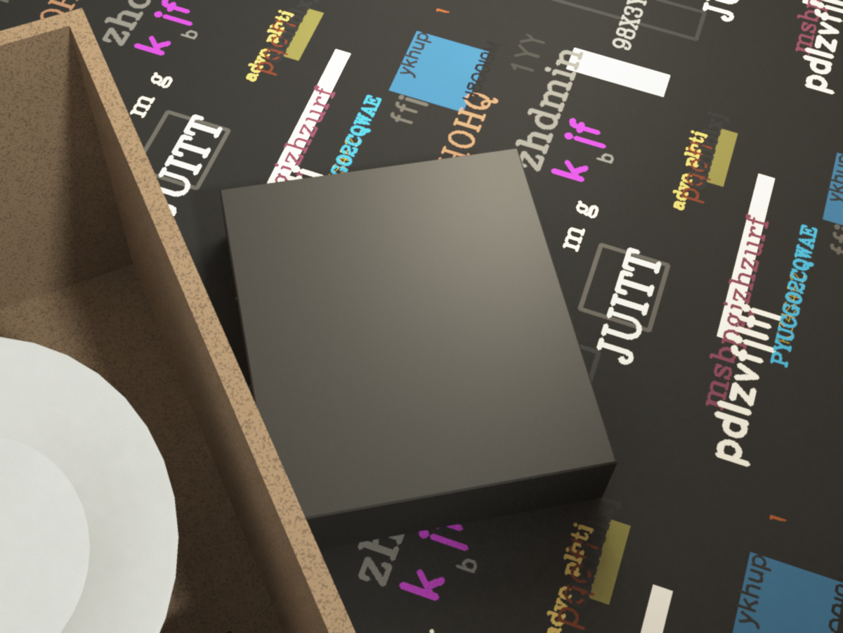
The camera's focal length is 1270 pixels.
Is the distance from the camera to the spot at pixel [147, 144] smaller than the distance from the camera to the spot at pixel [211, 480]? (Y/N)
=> N
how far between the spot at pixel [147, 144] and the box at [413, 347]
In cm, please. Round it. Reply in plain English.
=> Straight-line distance, the spot at pixel [147, 144] to the box at [413, 347]: 20 cm.
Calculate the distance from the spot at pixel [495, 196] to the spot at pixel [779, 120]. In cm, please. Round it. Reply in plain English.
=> Measured in 3D, the distance from the spot at pixel [495, 196] to the spot at pixel [779, 120] is 19 cm.
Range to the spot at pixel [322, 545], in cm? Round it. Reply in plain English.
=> The estimated depth of the spot at pixel [322, 545] from the camera is 56 cm.
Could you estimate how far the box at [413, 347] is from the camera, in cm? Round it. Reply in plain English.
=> The distance from the camera to the box at [413, 347] is 57 cm.
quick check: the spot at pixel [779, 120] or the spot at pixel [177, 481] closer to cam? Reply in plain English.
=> Of the spot at pixel [177, 481] and the spot at pixel [779, 120], the one nearer the lens is the spot at pixel [177, 481].
